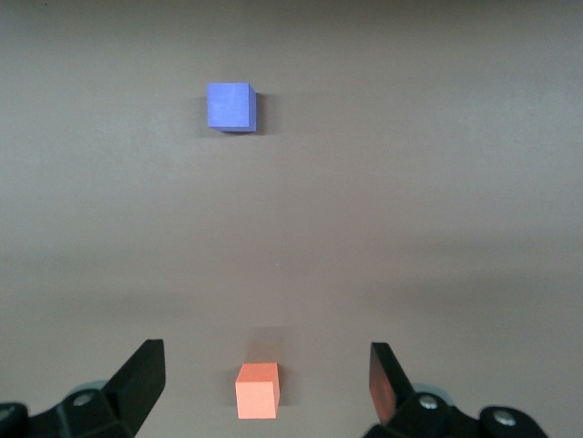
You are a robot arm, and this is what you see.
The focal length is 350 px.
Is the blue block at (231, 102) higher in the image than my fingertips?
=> Yes.
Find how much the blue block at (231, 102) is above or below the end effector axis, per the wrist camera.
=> Up: 18.5 centimeters.
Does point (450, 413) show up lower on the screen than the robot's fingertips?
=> Yes.
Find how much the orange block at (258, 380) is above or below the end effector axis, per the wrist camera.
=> Down: 24.2 centimeters.
